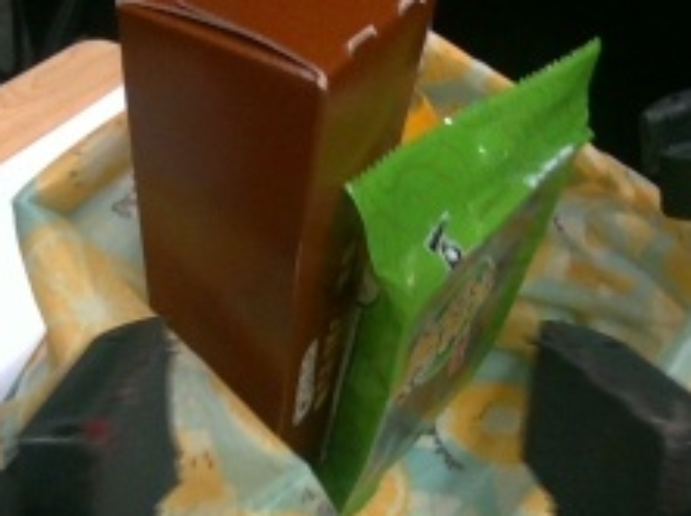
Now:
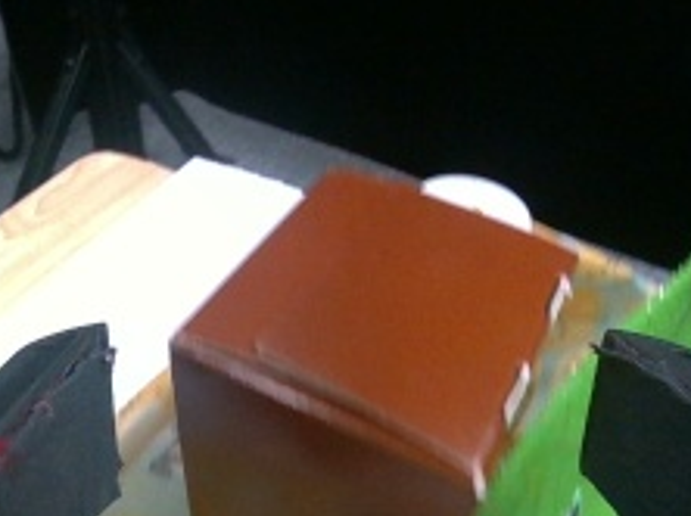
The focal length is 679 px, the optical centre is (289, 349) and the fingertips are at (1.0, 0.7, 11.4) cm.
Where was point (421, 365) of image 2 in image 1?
[294, 16]
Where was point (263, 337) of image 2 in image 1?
out of view
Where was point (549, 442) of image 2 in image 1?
[419, 160]
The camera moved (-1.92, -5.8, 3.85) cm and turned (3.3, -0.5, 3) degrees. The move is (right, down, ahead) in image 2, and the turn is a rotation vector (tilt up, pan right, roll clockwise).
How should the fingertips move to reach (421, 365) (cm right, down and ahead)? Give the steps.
Same point in image 1: (294, 16)
Lens distortion: small
Without the rotation = (294, 16) rotated by (-3.3, 0.5, -3) degrees = (284, 63)
Parallax in y = 63 - 365 = -302 px
Pixels from centre = 63 - 349 = -286 px
Depth = (focal length * move down - pixels from centre * move ahead) / parallax = (679 * (-5.8) - (-286) * 3.85) / (-302) = (-3938.2 - (-1101.1)) / (-302) = -2837.1 / (-302) = 9.4 cm
Right of the camera = (x - centre x) * depth / focal length = (421 - 289) * 9.4 / 679 = 1.8 cm
Down from the camera = (y - centre y) * depth / focal length = (365 - 349) * 9.4 / 679 = 0.2 cm
Offset = (right, down, depth) - fingertips = (1.8, 0.2, 9.4) - (1.0, 0.7, 11.4) = (0.8, -0.5, -2.0) cm
Between the fingers? maybe
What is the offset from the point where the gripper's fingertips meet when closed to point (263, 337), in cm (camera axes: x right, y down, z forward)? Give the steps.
Same point in image 1: out of view, so can't triangulate
Depth ~ 9.7 cm
Right of the camera = (x - centre x) * depth / focal length = (263 - 289) * 9.7 / 679 = -0.4 cm
Down from the camera = (y - centre y) * depth / focal length = (337 - 349) * 9.7 / 679 = -0.2 cm
Offset = (right, down, depth) - fingertips = (-0.4, -0.2, 9.7) - (1.0, 0.7, 11.4) = (-1.4, -0.9, -1.7) cm
Between the fingers? maybe
